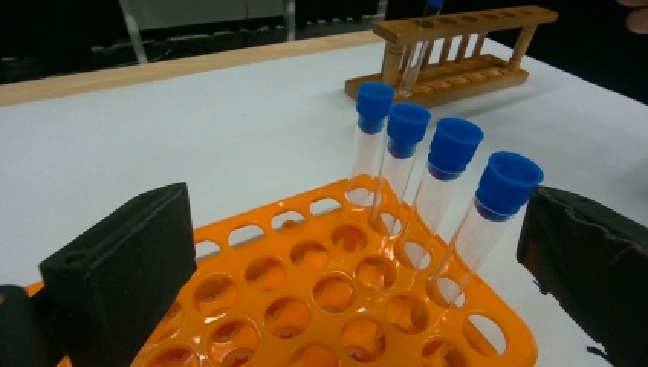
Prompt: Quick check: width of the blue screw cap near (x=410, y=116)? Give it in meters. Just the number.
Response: 0.015

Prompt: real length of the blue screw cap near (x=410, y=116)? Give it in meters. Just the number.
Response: 0.022

